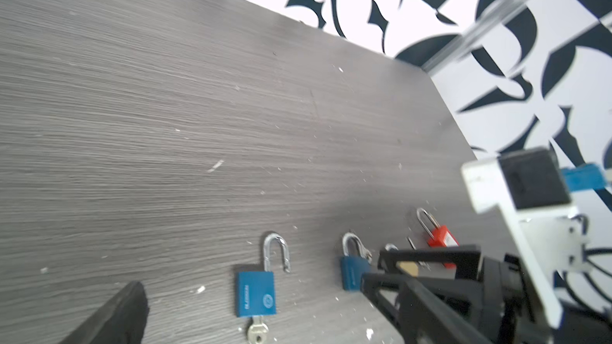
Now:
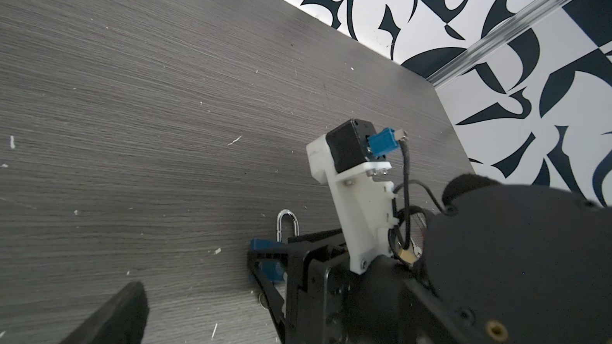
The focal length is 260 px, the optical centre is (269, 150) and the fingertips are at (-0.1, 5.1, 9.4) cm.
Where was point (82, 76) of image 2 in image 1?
[47, 120]
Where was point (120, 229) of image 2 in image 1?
[93, 281]
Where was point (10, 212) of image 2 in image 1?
out of view
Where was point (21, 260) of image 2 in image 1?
out of view
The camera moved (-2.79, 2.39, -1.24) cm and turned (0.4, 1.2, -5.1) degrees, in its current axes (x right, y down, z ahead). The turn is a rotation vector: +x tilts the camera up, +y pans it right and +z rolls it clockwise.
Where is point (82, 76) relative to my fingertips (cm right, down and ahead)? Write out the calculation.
Match in image 1: (47, 120)
Lens distortion: small
Without the rotation = (47, 120) rotated by (-0.4, -1.2, 5.1) degrees = (41, 101)
Disparity in x = 41 − 82 = -41 px
Pixels from centre = 41 − 269 = -228 px
Depth = (focal length × move right − pixels from centre × move ahead) / disparity = (260 × (-2.79) − (-228) × (-1.24)) / (-41) = (-725.4 − 282.72) / (-41) = -1008.12 / (-41) = 24.6 cm
Right of the camera ≈ -17.8 cm
Down from the camera ≈ -6.5 cm
Offset = (right, down, depth) − fingertips = (-17.8, -6.5, 24.6) − (-0.1, 5.1, 9.4) = (-17.7, -11.6, 15.2) cm
Between the fingers? no
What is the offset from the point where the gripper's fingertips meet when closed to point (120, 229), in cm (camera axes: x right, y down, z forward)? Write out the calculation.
Match in image 1: (93, 281)
Lens distortion: small
Without the rotation = (93, 281) rotated by (-0.4, -1.2, 5.1) degrees = (73, 269)
Disparity in x = 73 − 120 = -47 px
Pixels from centre = 73 − 269 = -196 px
Depth = (focal length × move right − pixels from centre × move ahead) / disparity = (260 × (-2.79) − (-196) × (-1.24)) / (-47) = (-725.4 − 243.04) / (-47) = -968.44 / (-47) = 20.6 cm
Right of the camera ≈ -11.9 cm
Down from the camera ≈ 5.9 cm
Offset = (right, down, depth) − fingertips = (-11.9, 5.9, 20.6) − (-0.1, 5.1, 9.4) = (-11.8, 0.8, 11.2) cm
Between the fingers? no
